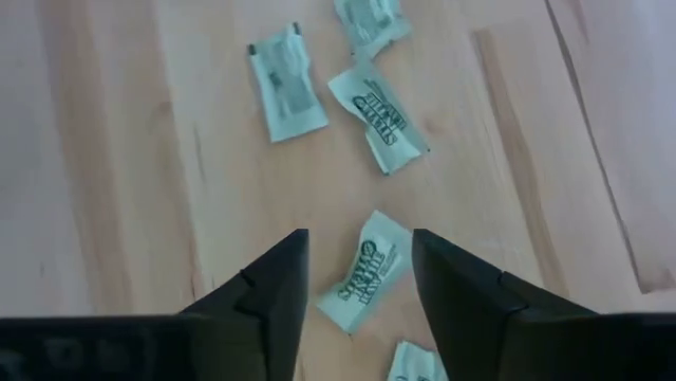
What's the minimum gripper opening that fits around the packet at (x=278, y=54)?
2.9 centimetres.
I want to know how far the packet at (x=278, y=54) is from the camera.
19.7 centimetres.
